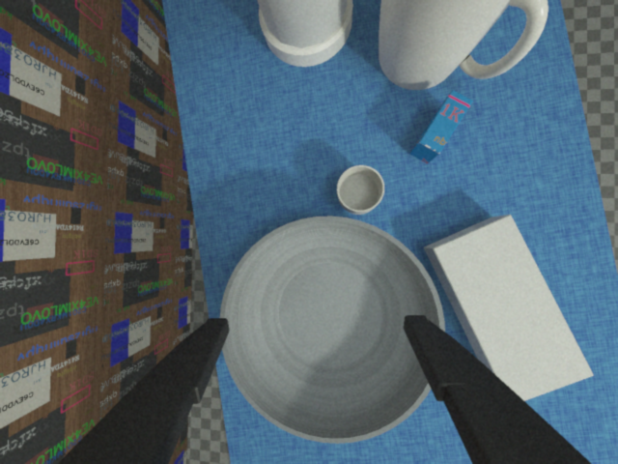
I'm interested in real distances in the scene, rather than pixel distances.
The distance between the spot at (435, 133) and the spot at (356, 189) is 8 cm.
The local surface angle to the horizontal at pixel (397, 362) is 38 deg.
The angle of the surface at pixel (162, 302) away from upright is 0 deg.
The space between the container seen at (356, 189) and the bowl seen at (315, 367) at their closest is 1 cm.
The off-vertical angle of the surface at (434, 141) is 90 deg.
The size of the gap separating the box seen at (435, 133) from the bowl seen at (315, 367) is 8 cm.
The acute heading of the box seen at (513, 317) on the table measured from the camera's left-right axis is 65 deg.
